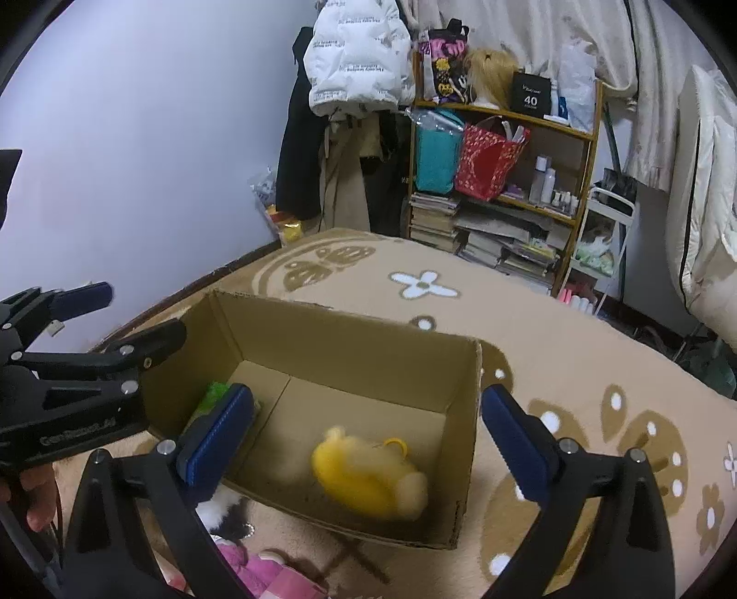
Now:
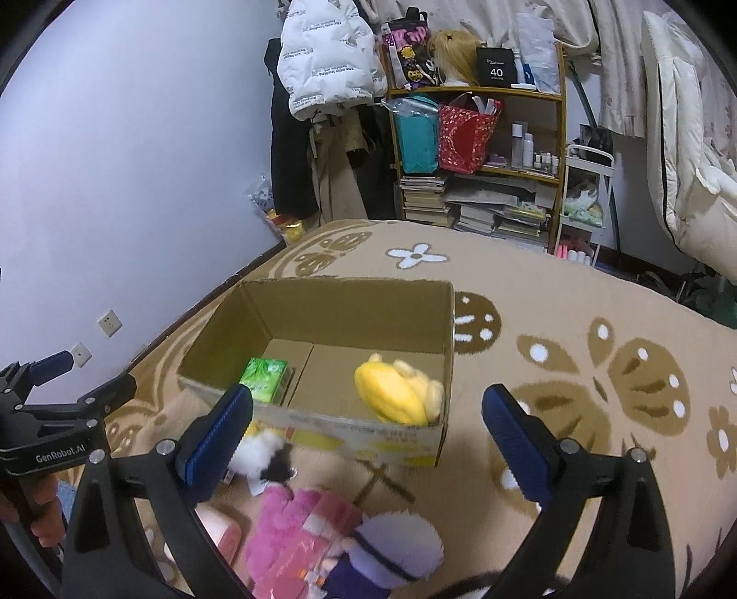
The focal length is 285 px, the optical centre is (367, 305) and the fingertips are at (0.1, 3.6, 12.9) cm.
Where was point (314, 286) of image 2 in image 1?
[300, 314]
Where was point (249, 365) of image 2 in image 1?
[210, 390]
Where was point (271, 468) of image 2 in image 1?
[222, 527]
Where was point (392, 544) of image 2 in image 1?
out of view
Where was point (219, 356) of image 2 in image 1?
[179, 372]
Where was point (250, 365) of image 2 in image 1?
[211, 391]
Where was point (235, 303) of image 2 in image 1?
[203, 314]
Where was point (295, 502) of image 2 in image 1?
[248, 569]
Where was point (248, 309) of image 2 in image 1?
[217, 323]
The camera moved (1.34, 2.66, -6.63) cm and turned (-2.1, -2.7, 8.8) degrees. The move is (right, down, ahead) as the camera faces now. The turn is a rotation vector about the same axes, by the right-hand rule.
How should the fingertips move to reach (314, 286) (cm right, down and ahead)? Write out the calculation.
Same point in image 1: (300, 314)
Lens distortion: small
Without the rotation = (300, 314) rotated by (2.1, 2.7, -8.8) degrees = (315, 313)
Shift in y = 313 - 286 = 27 px
Pixels from centre = 313 - 305 = 8 px
Depth = (focal length * move down - pixels from centre * move ahead) / shift = (285 * 2.66 - 8 * (-6.63)) / 27 = (758.1 - (-53.04)) / 27 = 811.14 / 27 = 30.0 cm
Right of the camera = (x - centre x) * depth / focal length = (314 - 367) * 30.0 / 285 = -5.6 cm
Down from the camera = (y - centre y) * depth / focal length = (286 - 305) * 30.0 / 285 = -2.0 cm
Offset = (right, down, depth) - fingertips = (-5.6, -2.0, 30.0) - (0.1, 3.6, 12.9) = (-5.7, -5.6, 17.1) cm
Between the fingers? no
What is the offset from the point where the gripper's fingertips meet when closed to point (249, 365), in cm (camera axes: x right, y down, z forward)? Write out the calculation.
Same point in image 1: (210, 390)
Lens distortion: too large to triangulate
Depth by eye ~ 31.9 cm
Right of the camera ~ -14.3 cm
Down from the camera ~ 7.2 cm
Offset = (right, down, depth) - fingertips = (-14.3, 7.2, 31.9) - (0.1, 3.6, 12.9) = (-14.4, 3.6, 19.0) cm
Between the fingers? no
